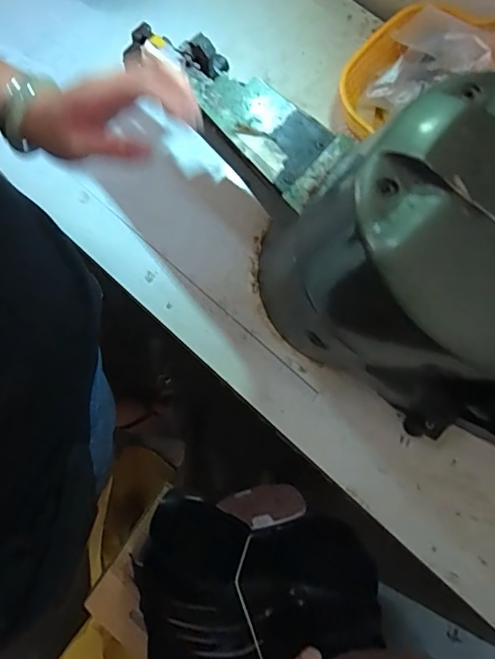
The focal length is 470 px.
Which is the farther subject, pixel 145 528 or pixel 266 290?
pixel 145 528

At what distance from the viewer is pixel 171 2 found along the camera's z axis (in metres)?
0.596

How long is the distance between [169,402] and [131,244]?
31.14 inches

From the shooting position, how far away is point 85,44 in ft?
1.986

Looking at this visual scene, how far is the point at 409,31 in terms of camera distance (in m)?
0.569

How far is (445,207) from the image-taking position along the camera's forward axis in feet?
0.969

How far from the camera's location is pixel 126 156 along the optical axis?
0.317 meters

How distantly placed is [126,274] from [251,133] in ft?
0.840

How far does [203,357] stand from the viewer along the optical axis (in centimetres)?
59.7

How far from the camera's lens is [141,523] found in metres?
0.757

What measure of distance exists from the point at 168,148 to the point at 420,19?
351 mm

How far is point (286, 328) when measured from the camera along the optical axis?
0.611 m

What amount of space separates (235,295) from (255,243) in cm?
7.2

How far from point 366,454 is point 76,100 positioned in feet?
1.668

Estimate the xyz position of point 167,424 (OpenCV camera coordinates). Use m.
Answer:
(-0.226, 0.235, 1.319)

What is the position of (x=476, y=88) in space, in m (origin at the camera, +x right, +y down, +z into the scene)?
(0.148, -0.162, 0.316)

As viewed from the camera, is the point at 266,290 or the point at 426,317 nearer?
the point at 426,317

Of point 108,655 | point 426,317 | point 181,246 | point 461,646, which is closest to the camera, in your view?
point 426,317

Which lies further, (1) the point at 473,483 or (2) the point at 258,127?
(1) the point at 473,483

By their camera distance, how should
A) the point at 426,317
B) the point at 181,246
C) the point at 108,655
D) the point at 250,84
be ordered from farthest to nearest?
the point at 108,655 > the point at 181,246 > the point at 250,84 > the point at 426,317

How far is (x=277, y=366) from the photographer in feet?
2.019

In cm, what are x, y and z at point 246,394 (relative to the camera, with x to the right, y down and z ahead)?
(-0.9, 6.9, 60.7)

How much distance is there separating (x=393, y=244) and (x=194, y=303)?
0.336 metres
